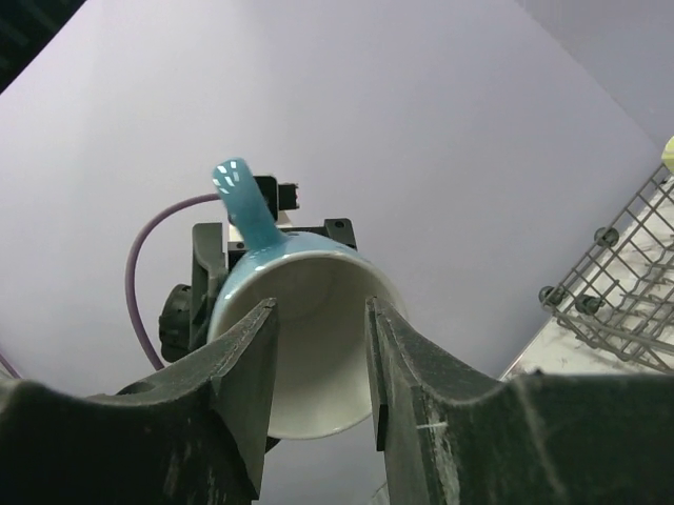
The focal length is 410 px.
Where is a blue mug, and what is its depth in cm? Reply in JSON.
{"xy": [319, 279], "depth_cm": 21.6}
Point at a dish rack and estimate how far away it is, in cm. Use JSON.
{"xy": [614, 299], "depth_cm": 60.6}
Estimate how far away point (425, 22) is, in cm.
69.9
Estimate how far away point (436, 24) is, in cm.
70.1
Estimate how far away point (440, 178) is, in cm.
71.7
